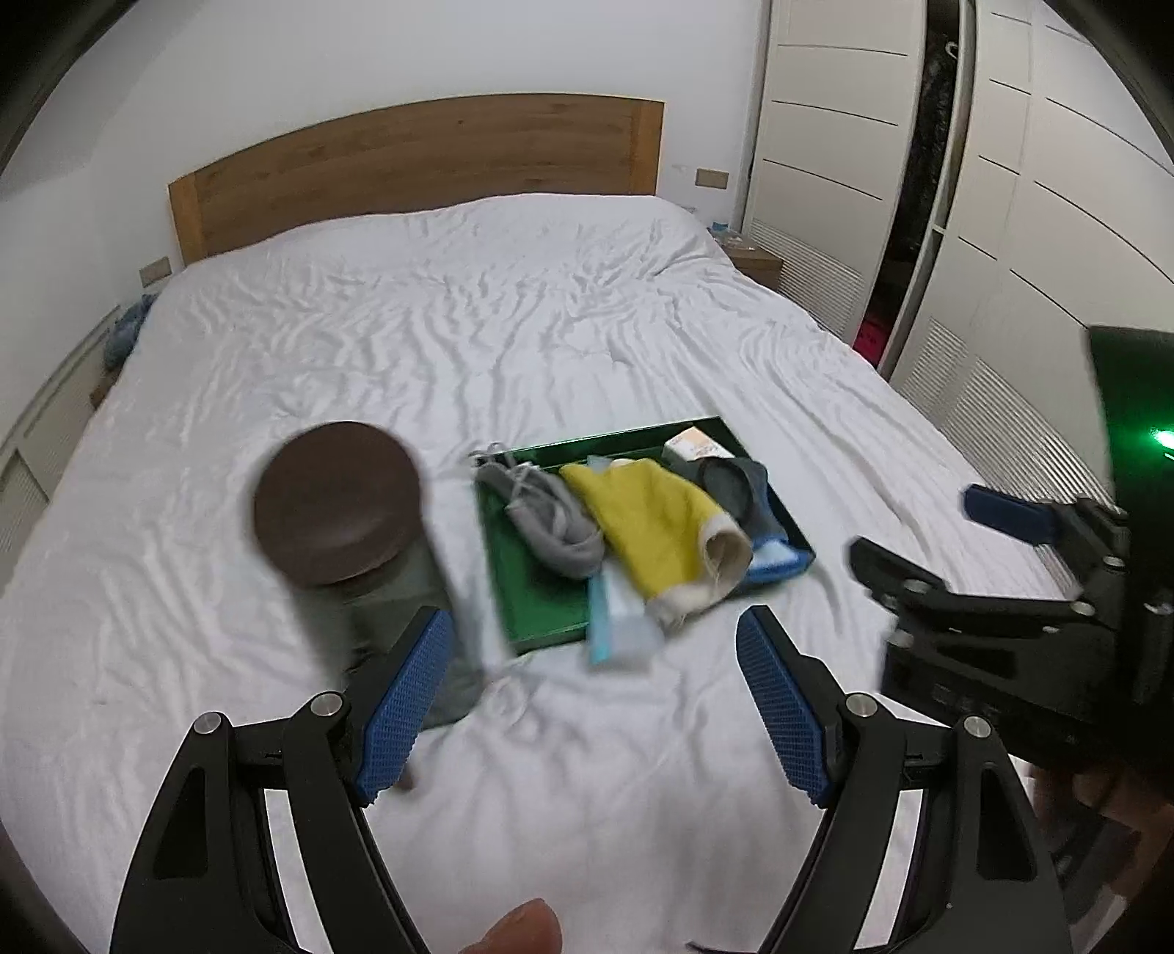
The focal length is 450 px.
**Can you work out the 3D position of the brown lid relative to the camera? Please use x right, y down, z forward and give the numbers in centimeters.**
(-11.8, 0.3, 18.7)

